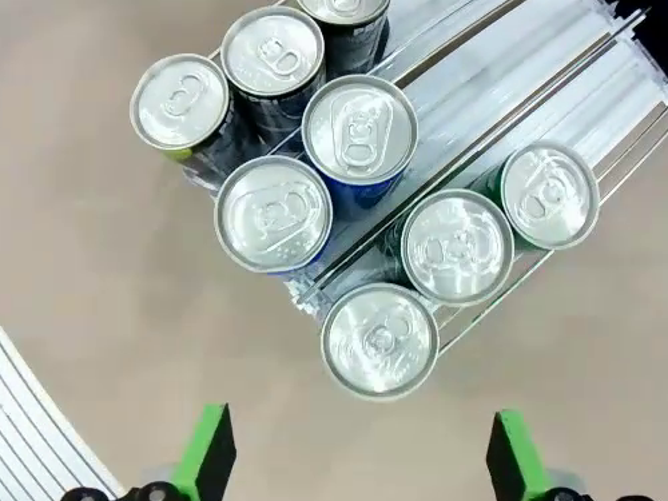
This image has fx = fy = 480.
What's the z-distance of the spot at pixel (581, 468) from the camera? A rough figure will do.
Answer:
Close to 34 cm.
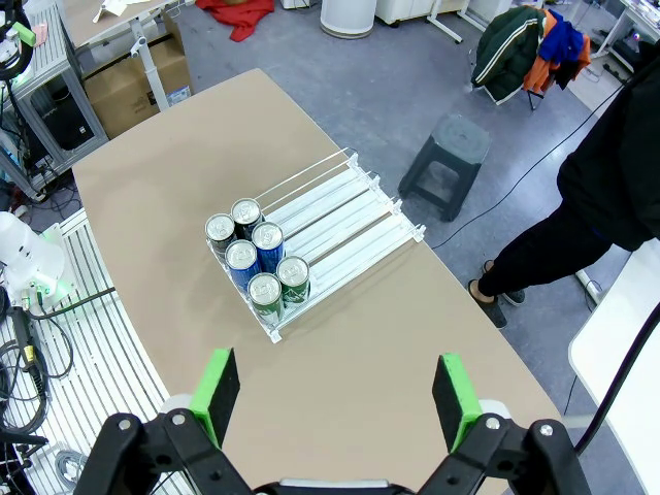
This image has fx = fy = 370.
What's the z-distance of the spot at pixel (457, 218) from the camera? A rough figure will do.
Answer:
Close to 186 cm.
